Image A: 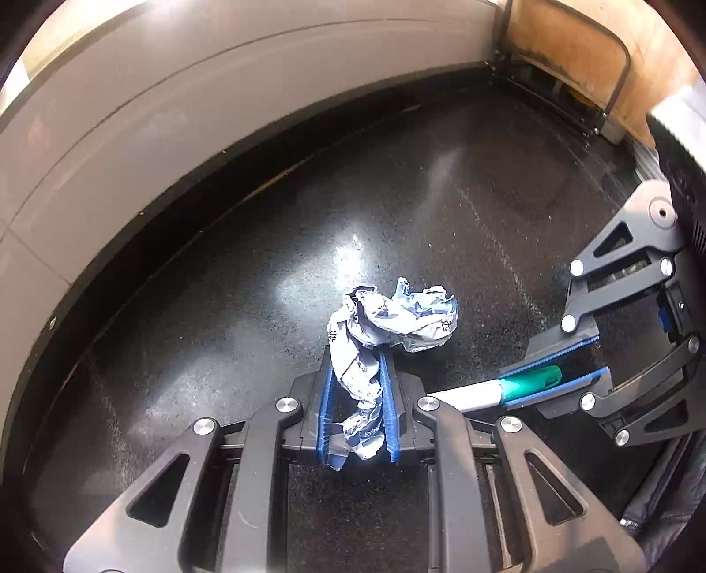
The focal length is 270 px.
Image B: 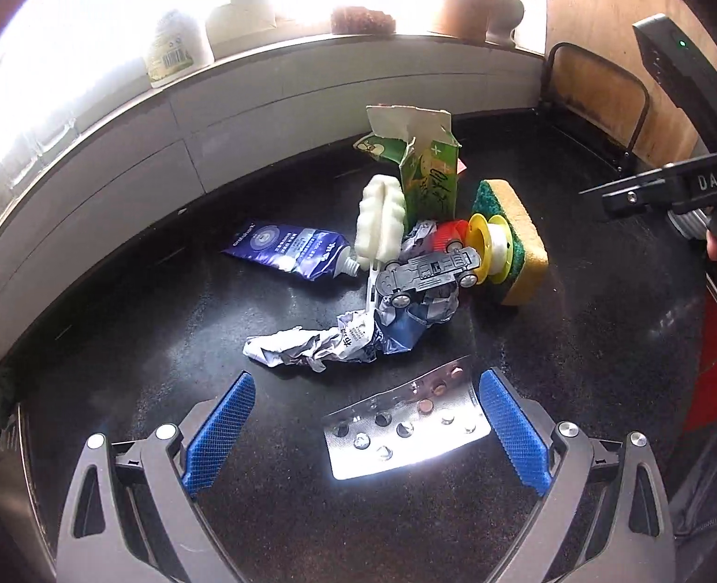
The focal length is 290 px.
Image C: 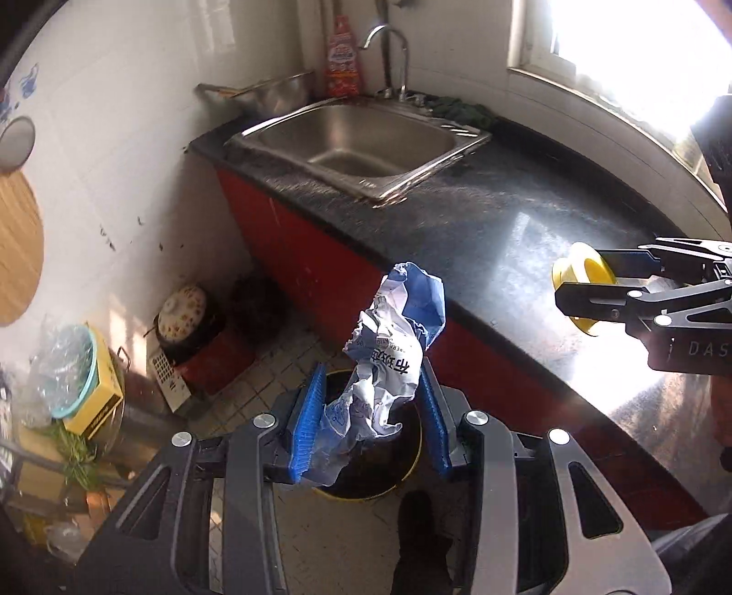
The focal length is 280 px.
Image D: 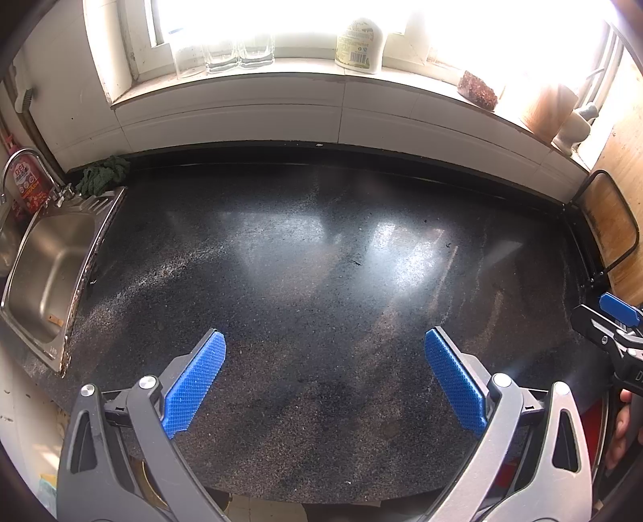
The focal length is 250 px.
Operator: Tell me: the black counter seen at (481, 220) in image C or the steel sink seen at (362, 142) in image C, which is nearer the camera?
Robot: the black counter
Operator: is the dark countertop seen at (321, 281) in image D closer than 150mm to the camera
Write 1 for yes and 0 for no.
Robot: 0
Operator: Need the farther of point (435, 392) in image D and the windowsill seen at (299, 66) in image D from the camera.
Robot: the windowsill seen at (299, 66) in image D
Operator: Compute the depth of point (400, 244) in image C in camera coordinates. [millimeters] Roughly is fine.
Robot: 315mm
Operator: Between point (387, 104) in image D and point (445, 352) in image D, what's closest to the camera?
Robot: point (445, 352) in image D
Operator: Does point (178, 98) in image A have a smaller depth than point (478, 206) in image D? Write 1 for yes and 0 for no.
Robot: 1
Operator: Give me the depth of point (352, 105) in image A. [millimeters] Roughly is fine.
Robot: 197mm
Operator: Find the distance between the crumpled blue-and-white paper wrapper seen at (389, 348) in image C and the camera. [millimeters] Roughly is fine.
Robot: 103mm
